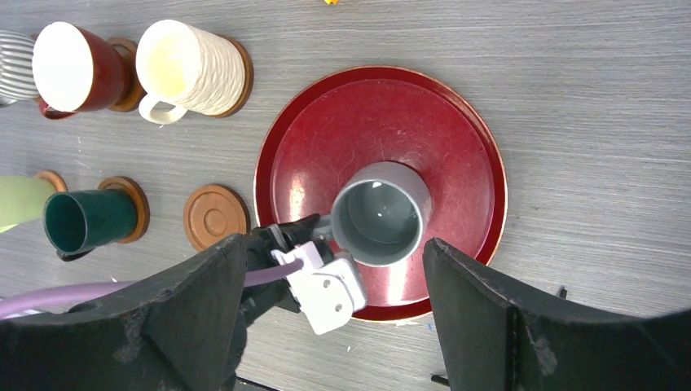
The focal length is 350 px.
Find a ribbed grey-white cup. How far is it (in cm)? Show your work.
Location: (18, 85)
Edges: (19, 33), (19, 99)
Apparent span = 99 − 33 = 66 px
Actual span ≈ 9.7 cm
Distance from the camera = focal length × actual span ÷ apparent span = 350 × 9.7 ÷ 66 = 51.4 cm
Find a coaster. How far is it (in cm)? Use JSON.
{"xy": [217, 215], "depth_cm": 50.7}
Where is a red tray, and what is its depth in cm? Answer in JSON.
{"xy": [377, 113], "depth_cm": 42.1}
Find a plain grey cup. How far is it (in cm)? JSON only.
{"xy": [382, 204], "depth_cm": 39.9}
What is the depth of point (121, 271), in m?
0.593
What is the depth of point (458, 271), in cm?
10.5
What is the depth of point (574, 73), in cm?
35.5
